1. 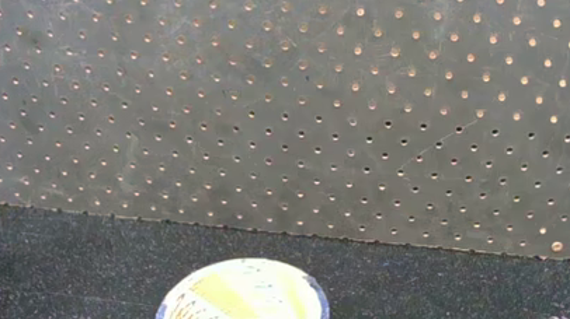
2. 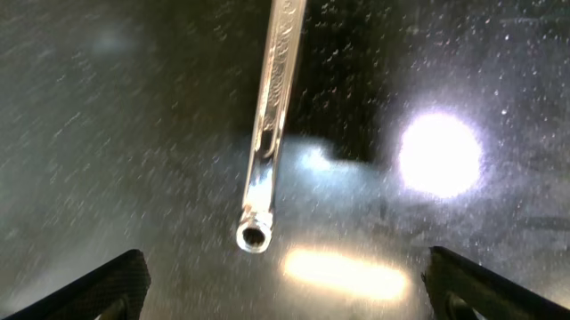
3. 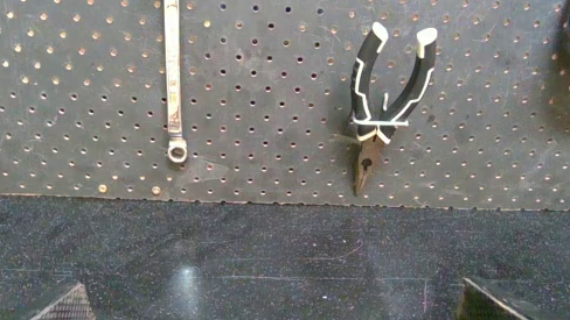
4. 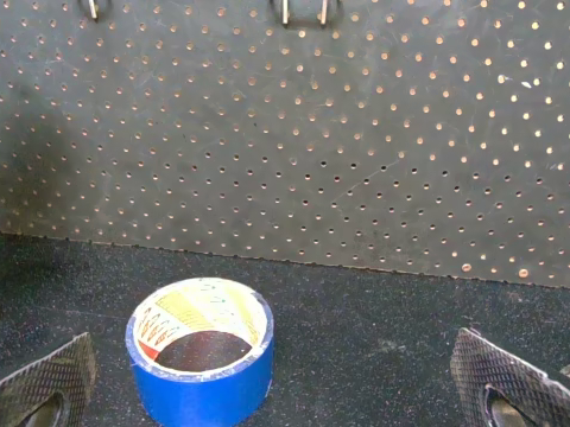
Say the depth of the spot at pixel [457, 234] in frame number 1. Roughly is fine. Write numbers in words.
thirty-five centimetres
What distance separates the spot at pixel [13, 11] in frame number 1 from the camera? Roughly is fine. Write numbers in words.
thirty-eight centimetres
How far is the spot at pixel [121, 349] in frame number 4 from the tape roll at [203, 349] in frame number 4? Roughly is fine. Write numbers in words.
six centimetres
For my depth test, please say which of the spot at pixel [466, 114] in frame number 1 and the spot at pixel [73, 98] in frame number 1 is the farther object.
the spot at pixel [73, 98] in frame number 1
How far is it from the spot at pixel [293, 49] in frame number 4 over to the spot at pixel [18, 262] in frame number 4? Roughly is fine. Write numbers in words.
thirty-two centimetres
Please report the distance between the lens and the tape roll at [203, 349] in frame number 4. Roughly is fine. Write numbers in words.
twenty-eight centimetres
